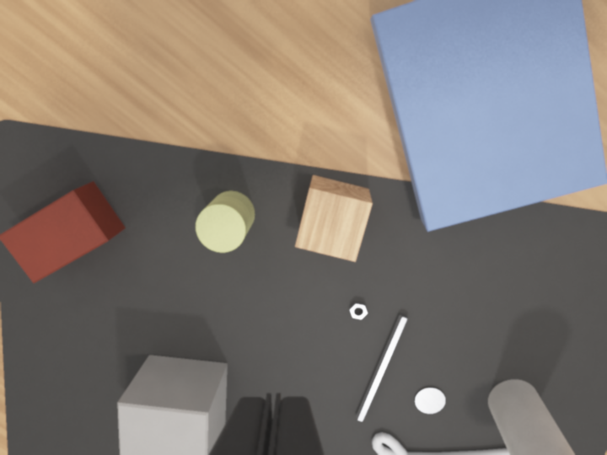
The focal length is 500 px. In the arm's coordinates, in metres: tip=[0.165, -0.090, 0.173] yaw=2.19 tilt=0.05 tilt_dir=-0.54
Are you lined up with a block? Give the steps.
Block: pixel (334, 218)
Where the gripper would land: (315, 208)
Error right in the picture ≈ 0.010 m
Error up in the picture ≈ -0.006 m
Picture right, in the arm's axes = (cos(yaw), sin(yaw)) = (cos(2.19), sin(2.19)) = (-0.580, 0.814)
Picture up, in the arm's axes = (-sin(yaw), cos(yaw)) = (-0.814, -0.580)
Move = error right × picture right + error up × picture up = 0.010 × (-0.580, 0.814) + (-0.006) × (-0.814, -0.580) = (-0.001, 0.012) m
New position = tip + move = (0.165, -0.090) + (-0.001, 0.012) = (0.164, -0.078) m
Length of the move = √((-0.001)² + 0.012²) = 0.012 m
Lined up (within 0.02 m)? 0.012 < 0.02, so yes
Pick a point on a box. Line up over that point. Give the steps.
Box: pixel (491, 103)
Where the gripper would land: (315, 208)
Error right in the picture ≈ 0.092 m
Error up in the picture ≈ 0.053 m
Picture right, in the arm's axes = (cos(yaw), sin(yaw)) = (cos(2.19), sin(2.19)) = (-0.580, 0.814)
Picture up, in the arm's axes = (-sin(yaw), cos(yaw)) = (-0.814, -0.580)
Move = error right × picture right + error up × picture up = 0.092 × (-0.580, 0.814) + 0.053 × (-0.814, -0.580) = (-0.097, 0.044) m
New position = tip + move = (0.165, -0.090) + (-0.097, 0.044) = (0.068, -0.046) m
Length of the move = √((-0.097)² + 0.044²) = 0.107 m
Lined up before the move (within 0.02 m)? 0.107 ≥ 0.02, so no
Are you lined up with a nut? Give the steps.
Nut: pixel (362, 313)
Where the gripper would land: (315, 208)
Error right in the picture ≈ 0.027 m
Error up in the picture ≈ -0.079 m
Picture right, in the arm's axes = (cos(yaw), sin(yaw)) = (cos(2.19), sin(2.19)) = (-0.580, 0.814)
Picture up, in the arm's axes = (-sin(yaw), cos(yaw)) = (-0.814, -0.580)
Move = error right × picture right + error up × picture up = 0.027 × (-0.580, 0.814) + (-0.079) × (-0.814, -0.580) = (0.049, 0.068) m
New position = tip + move = (0.165, -0.090) + (0.049, 0.068) = (0.214, -0.022) m
Length of the move = √(0.049² + 0.068²) = 0.084 m
Lined up (within 0.02 m)? 0.084 ≥ 0.02, so no
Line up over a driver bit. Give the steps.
Driver bit: pixel (382, 366)
Where the gripper would land: (315, 208)
Error right in the picture ≈ 0.041 m
Error up in the picture ≈ -0.118 m
Picture right, in the arm's axes = (cos(yaw), sin(yaw)) = (cos(2.19), sin(2.19)) = (-0.580, 0.814)
Picture up, in the arm's axes = (-sin(yaw), cos(yaw)) = (-0.814, -0.580)
Move = error right × picture right + error up × picture up = 0.041 × (-0.580, 0.814) + (-0.118) × (-0.814, -0.580) = (0.072, 0.102) m
New position = tip + move = (0.165, -0.090) + (0.072, 0.102) = (0.237, 0.012) m
Length of the move = √(0.072² + 0.102²) = 0.125 m
Lined up before the move (within 0.02 m)? 0.125 ≥ 0.02, so no
